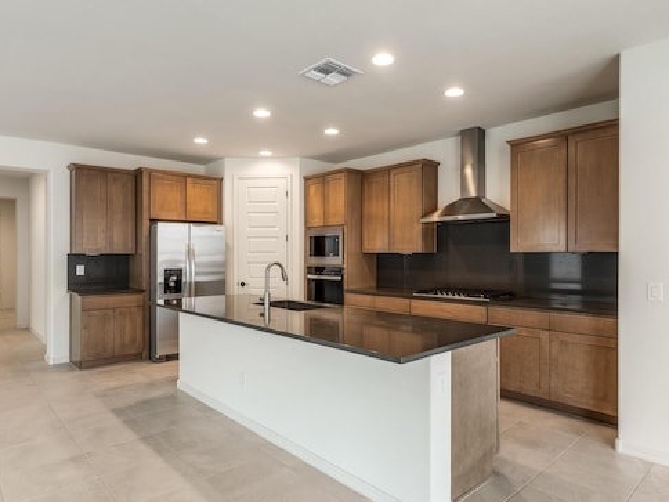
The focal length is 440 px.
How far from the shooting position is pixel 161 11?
2449 mm

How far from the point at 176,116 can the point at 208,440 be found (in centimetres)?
294

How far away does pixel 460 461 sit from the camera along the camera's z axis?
231cm

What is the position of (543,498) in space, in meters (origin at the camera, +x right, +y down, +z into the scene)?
(1.13, 1.33, 2.32)

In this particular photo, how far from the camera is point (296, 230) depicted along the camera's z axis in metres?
6.08

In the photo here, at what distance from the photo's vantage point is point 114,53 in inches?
116

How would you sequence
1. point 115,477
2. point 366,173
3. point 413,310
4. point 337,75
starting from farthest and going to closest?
point 366,173 > point 413,310 > point 337,75 > point 115,477

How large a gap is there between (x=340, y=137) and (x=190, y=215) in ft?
7.57

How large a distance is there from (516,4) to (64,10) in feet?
7.92

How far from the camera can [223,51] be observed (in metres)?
2.93

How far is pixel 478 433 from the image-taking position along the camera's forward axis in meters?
2.46

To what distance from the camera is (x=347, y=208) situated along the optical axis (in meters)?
5.52

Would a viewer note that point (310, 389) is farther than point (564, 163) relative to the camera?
No

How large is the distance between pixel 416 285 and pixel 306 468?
3.12m

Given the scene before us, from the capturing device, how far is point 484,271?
4767mm

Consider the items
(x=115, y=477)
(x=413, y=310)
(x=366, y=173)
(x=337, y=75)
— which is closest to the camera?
(x=115, y=477)

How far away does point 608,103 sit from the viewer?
3854 mm

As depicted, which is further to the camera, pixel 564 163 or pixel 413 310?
pixel 413 310

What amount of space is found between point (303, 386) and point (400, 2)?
2.29 meters

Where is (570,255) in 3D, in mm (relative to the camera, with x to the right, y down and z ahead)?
(2212, 42, 4082)

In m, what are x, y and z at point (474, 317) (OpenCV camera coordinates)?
(1.30, 0.61, 4.03)

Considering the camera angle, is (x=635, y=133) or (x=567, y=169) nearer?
(x=635, y=133)

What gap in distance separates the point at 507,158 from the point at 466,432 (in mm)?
3151
